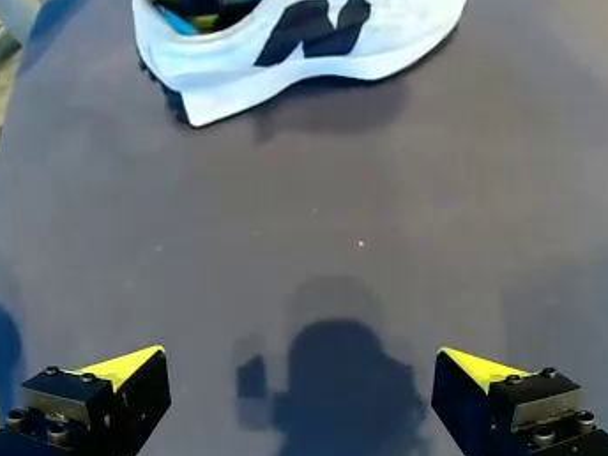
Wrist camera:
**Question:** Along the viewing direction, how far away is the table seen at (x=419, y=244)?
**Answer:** about 27.0 centimeters

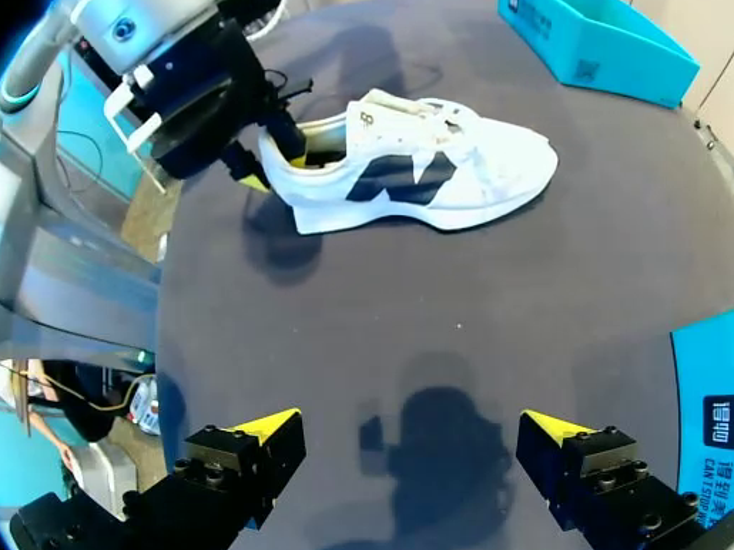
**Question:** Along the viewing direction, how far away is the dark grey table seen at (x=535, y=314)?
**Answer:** about 24.7 centimeters

